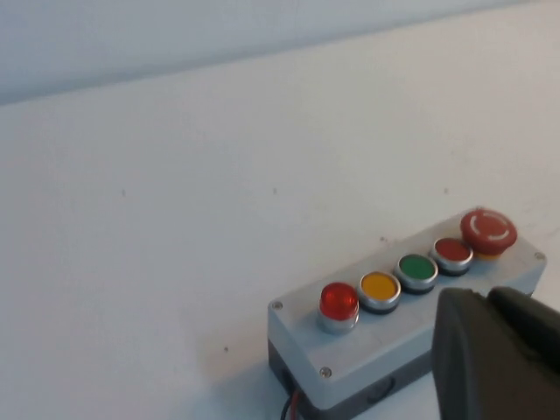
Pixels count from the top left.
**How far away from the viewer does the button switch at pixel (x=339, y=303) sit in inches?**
12.3 in.

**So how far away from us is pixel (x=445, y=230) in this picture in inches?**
14.6 in.

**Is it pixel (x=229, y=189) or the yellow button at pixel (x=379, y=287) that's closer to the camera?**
The yellow button at pixel (x=379, y=287).

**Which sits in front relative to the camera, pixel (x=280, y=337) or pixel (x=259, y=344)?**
Pixel (x=280, y=337).

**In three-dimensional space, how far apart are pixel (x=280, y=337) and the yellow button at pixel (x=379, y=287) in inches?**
2.7 in.

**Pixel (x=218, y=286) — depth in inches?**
17.7 in.

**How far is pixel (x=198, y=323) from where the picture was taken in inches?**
16.7 in.

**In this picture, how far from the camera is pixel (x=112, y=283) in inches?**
17.8 in.

